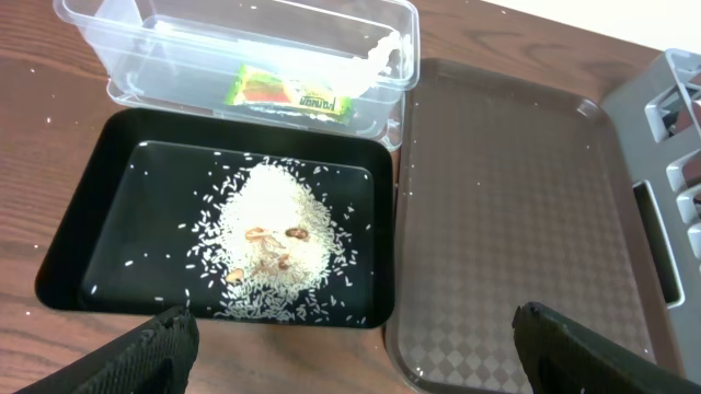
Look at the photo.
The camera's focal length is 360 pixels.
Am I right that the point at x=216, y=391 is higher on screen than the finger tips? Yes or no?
No.
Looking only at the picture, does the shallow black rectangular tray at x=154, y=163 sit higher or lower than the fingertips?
Higher.
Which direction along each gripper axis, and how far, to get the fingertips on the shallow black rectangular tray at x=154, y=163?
Left 0.198m, down 0.053m, forward 0.262m.
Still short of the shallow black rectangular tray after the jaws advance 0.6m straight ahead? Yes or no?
No.
